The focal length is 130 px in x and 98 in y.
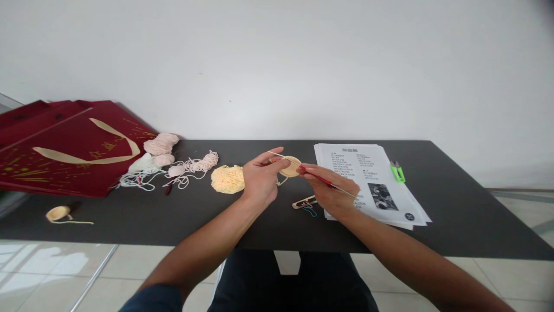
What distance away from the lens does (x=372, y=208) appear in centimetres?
32.0

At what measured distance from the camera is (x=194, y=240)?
22.7cm

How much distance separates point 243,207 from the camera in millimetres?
225

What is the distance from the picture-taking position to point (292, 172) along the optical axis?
0.276 m

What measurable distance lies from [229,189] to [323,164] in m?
0.290

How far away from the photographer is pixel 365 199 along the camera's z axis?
13.32 inches

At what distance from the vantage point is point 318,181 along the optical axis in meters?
0.233

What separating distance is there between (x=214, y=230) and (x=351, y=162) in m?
0.421

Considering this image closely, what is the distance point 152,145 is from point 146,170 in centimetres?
10.5

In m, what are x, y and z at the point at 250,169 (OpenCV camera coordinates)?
(-0.045, 0.036, 0.253)

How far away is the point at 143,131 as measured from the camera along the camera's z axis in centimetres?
45.4

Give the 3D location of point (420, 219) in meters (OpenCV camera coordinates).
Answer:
(0.336, 0.198, 0.304)

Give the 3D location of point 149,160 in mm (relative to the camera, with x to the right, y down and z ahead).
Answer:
(-412, 23, 438)

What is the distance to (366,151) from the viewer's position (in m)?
0.451

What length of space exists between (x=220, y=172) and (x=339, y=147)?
0.403m

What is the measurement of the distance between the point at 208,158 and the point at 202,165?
0.035 m

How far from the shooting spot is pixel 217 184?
0.336 m
